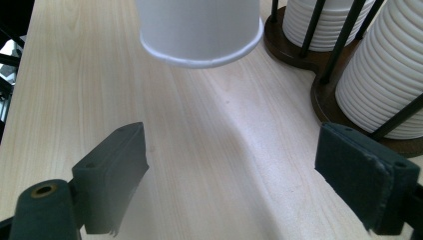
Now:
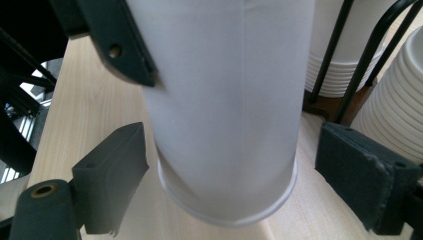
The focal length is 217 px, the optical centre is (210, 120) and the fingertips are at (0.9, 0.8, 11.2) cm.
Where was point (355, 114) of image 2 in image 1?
[345, 67]
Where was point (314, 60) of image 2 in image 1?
[304, 8]
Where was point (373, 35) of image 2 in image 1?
out of view
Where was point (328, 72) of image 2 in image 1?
[320, 22]
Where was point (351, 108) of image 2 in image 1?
[341, 61]
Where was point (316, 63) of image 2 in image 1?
[307, 12]
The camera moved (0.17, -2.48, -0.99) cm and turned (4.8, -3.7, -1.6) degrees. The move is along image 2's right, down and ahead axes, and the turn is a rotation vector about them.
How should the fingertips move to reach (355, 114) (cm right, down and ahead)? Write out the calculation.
Match in image 1: (345, 67)
Lens distortion: small
Without the rotation = (345, 67) rotated by (-4.8, 3.7, 1.6) degrees = (364, 88)
Parallax in y = 88 − 114 = -26 px
Pixels from centre = 88 − 120 = -32 px
Depth = (focal length × move down − pixels from centre × move ahead) ÷ parallax = (217 × (-2.48) − (-32) × (-0.99)) ÷ (-26) = (-538.16 − 31.68) ÷ (-26) = -569.84 ÷ (-26) = 21.9 cm
Right of the camera ≈ 14.8 cm
Down from the camera ≈ -0.6 cm
Offset = (right, down, depth) − fingertips = (14.8, -0.6, 21.9) − (0.9, 0.8, 11.2) = (13.9, -1.4, 10.7) cm
Between the fingers? no
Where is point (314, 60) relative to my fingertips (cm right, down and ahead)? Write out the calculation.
Match in image 1: (304, 8)
Lens distortion: small
Without the rotation = (304, 8) rotated by (-4.8, 3.7, 1.6) degrees = (320, 30)
Parallax in y = 30 − 60 = -30 px
Pixels from centre = 30 − 120 = -90 px
Depth = (focal length × move down − pixels from centre × move ahead) ÷ parallax = (217 × (-2.48) − (-90) × (-0.99)) ÷ (-30) = (-538.16 − 89.1) ÷ (-30) = -627.26 ÷ (-30) = 20.9 cm
Right of the camera = (x − centre x) × depth ÷ focal length = (314 − 210) × 20.9 ÷ 217 = 10.0 cm
Down from the camera = (y − centre y) × depth ÷ focal length = (60 − 120) × 20.9 ÷ 217 = -5.8 cm
Offset = (right, down, depth) − fingertips = (10.0, -5.8, 20.9) − (0.9, 0.8, 11.2) = (9.1, -6.6, 9.7) cm
Between the fingers? no
